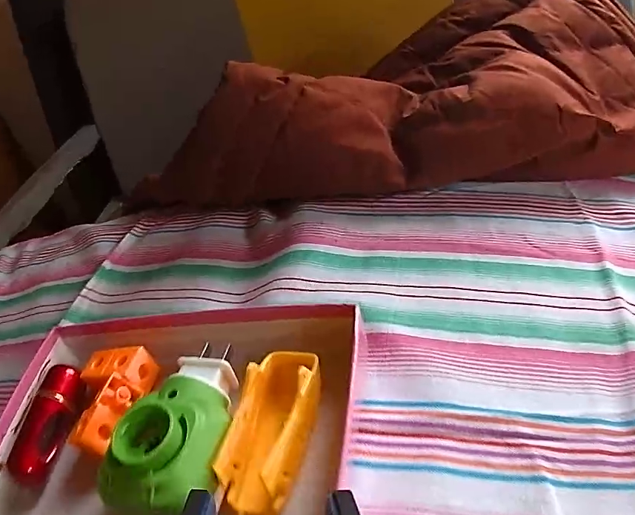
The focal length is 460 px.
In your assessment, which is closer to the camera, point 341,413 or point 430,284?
point 341,413

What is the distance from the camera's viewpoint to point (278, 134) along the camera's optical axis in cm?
30.4

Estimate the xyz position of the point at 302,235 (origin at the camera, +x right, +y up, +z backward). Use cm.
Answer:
(-0.9, 1.4, -29.4)

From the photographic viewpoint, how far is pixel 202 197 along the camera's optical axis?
35.0 cm

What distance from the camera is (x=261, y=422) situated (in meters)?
0.169

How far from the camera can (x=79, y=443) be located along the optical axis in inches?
7.06

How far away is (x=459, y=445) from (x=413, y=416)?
24mm

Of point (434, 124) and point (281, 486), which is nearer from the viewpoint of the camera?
point (281, 486)

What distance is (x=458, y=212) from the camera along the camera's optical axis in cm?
29.7

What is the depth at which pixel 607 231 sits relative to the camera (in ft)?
0.857

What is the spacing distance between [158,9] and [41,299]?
0.698 metres

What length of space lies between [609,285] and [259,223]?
0.782ft

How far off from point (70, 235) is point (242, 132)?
0.239m

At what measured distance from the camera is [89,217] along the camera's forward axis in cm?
104.1

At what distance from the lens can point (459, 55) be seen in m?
0.401

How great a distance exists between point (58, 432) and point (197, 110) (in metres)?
0.780

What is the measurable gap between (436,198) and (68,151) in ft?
2.602

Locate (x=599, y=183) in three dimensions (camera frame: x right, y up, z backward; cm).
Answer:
(21.6, 7.2, -30.3)

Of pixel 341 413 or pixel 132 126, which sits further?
pixel 132 126

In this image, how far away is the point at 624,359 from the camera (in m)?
0.186

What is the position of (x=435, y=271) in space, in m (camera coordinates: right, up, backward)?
(0.067, -0.006, -0.255)

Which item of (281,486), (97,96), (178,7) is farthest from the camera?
(97,96)

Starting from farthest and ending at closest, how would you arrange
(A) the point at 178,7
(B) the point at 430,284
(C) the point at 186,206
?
1. (A) the point at 178,7
2. (C) the point at 186,206
3. (B) the point at 430,284
